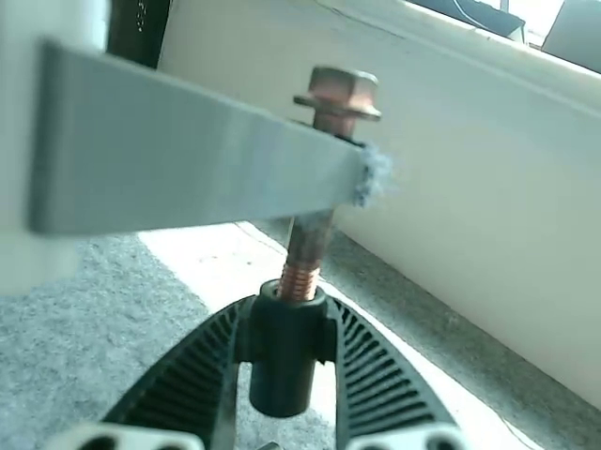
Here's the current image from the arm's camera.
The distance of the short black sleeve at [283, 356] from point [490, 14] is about 41.0 cm.
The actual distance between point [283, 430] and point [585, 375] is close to 33.3 cm.
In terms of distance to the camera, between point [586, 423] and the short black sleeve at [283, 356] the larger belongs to point [586, 423].
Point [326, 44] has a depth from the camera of 53.2 cm.
